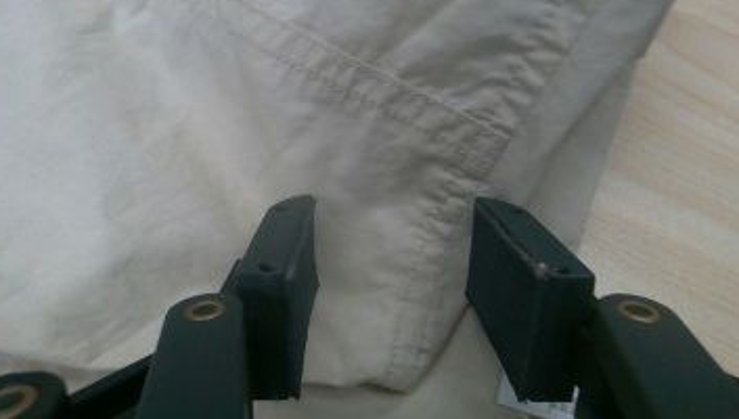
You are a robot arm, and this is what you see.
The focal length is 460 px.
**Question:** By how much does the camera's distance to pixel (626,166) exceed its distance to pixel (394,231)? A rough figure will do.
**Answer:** 3 cm

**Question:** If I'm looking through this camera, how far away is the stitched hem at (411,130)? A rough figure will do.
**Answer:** 10 cm

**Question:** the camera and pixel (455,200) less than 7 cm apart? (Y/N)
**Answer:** N

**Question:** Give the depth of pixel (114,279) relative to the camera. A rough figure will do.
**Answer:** 9 cm

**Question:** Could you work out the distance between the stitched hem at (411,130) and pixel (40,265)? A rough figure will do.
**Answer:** 8 cm

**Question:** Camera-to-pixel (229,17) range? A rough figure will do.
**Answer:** 11 cm

